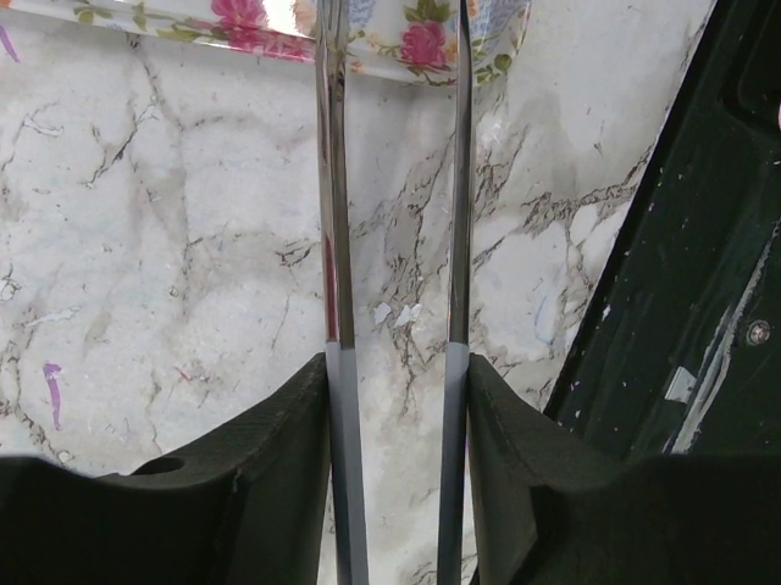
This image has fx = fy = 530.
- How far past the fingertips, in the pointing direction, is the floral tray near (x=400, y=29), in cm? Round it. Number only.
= 11
